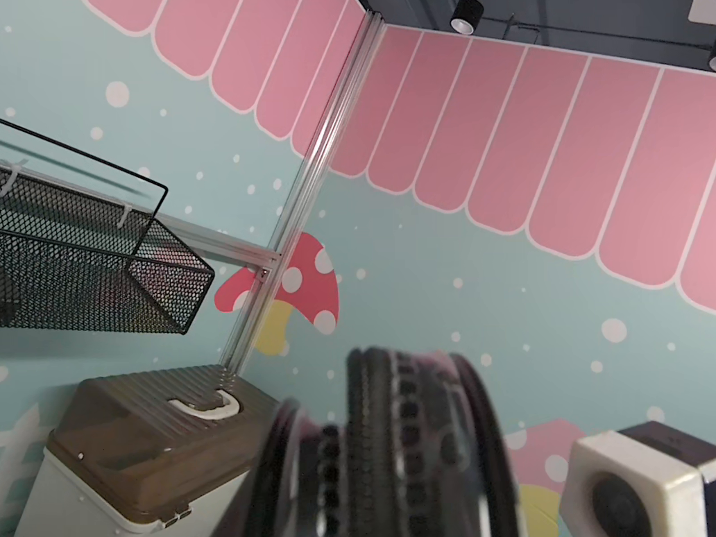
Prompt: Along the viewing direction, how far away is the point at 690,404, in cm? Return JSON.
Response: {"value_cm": 62.7}

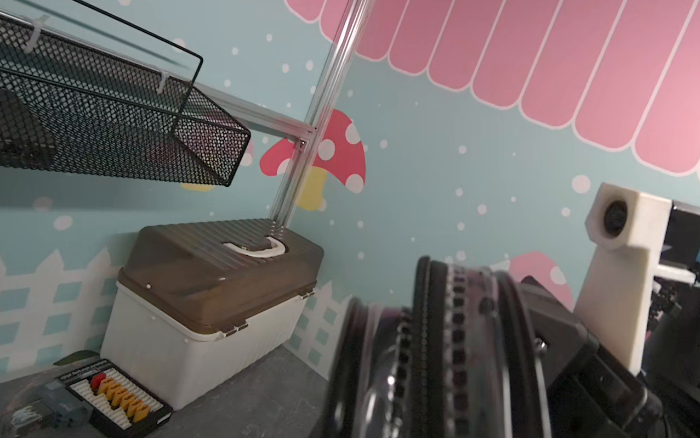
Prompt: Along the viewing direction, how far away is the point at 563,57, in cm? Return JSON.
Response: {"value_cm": 61.1}

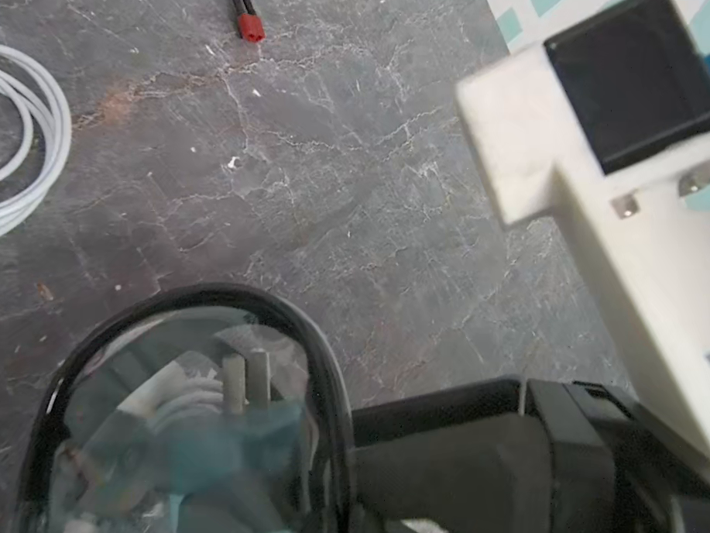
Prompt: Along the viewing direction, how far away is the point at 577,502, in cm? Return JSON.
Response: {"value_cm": 8.5}

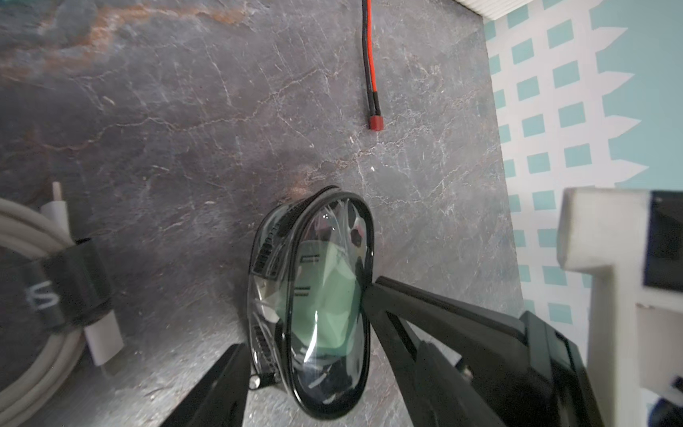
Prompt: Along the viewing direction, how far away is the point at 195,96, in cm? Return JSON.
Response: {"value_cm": 13.1}

